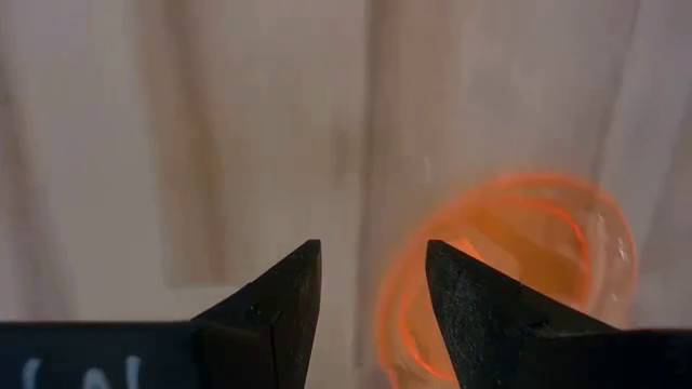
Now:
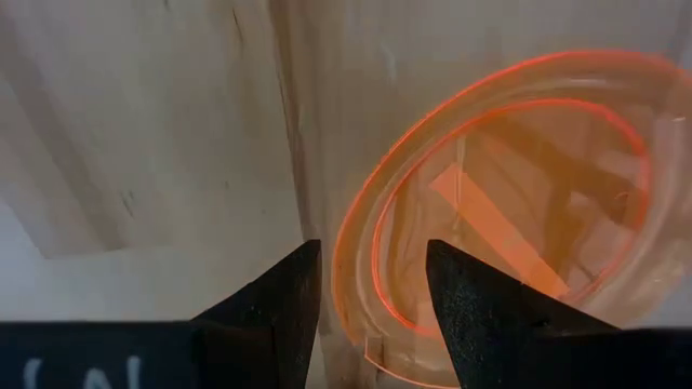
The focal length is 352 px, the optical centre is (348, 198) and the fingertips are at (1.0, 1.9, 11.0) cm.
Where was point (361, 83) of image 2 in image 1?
[409, 179]
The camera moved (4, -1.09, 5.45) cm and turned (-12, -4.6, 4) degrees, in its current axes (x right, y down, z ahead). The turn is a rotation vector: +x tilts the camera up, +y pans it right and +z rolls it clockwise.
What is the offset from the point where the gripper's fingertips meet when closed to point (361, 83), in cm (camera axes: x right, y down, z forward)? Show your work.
Same point in image 1: (409, 179)
Lens distortion: small
With the camera's turn undone = (409, 179) rotated by (12, 4.6, -4) degrees = (437, 97)
Disparity in x = 437 - 361 = 76 px
Pixels from centre = 437 - 348 = 89 px
Depth = (focal length * move right - pixels from centre * move ahead) / disparity = (352 * 4 - 89 * 5.45) / 76 = (1408 - 485.05) / 76 = 922.95 / 76 = 12.1 cm
Right of the camera = (x - centre x) * depth / focal length = (361 - 348) * 12.1 / 352 = 0.4 cm
Down from the camera = (y - centre y) * depth / focal length = (83 - 198) * 12.1 / 352 = -4.0 cm
Offset = (right, down, depth) - fingertips = (0.4, -4.0, 12.1) - (1.0, 1.9, 11.0) = (-0.6, -5.9, 1.1) cm
Would closing now pinch that exact spot? no
